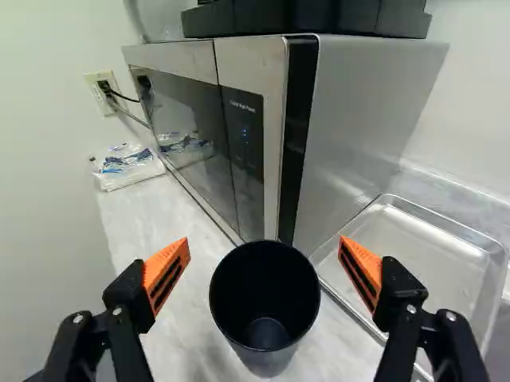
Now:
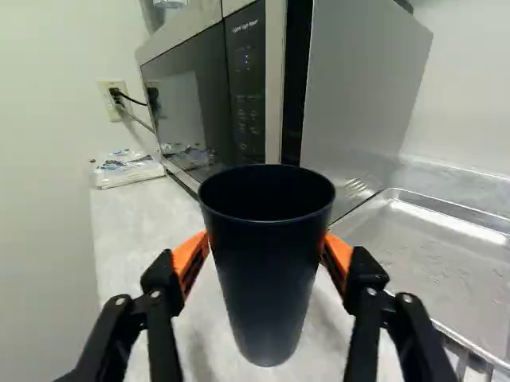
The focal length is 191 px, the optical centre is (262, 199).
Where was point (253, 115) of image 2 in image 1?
[252, 180]
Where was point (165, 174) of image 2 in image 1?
[165, 172]
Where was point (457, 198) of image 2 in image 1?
[447, 209]
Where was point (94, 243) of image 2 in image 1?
[112, 256]
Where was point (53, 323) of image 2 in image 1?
[79, 300]
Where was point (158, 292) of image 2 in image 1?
on the gripper
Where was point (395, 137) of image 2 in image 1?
[395, 153]
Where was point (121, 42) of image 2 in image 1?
[103, 27]
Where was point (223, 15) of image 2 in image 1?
[219, 83]
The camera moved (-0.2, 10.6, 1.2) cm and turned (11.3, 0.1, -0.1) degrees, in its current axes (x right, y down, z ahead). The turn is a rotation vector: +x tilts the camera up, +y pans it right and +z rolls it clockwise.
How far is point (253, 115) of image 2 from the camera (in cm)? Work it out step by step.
In image 1: (252, 180)
Lens distortion: small
With the camera's turn undone = (252, 180) rotated by (-11.3, -0.1, 0.1) degrees = (252, 218)
Parallax in y = 218 - 115 = 103 px
Pixels from centre = 218 - 199 = 19 px
Depth = (focal length * move down - pixels from centre * move ahead) / parallax = (191 * 10.6 - 19 * 1.2) / 103 = (2024.6 - 22.8) / 103 = 2001.8 / 103 = 19.4 cm
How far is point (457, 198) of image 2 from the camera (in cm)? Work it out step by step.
In image 1: (447, 209)
Lens distortion: small
With the camera's turn undone = (447, 209) rotated by (-11.3, -0.1, 0.1) degrees = (452, 248)
Parallax in y = 248 - 198 = 50 px
Pixels from centre = 248 - 199 = 49 px
Depth = (focal length * move down - pixels from centre * move ahead) / parallax = (191 * 10.6 - 49 * 1.2) / 50 = (2024.6 - 58.8) / 50 = 1965.8 / 50 = 39.3 cm
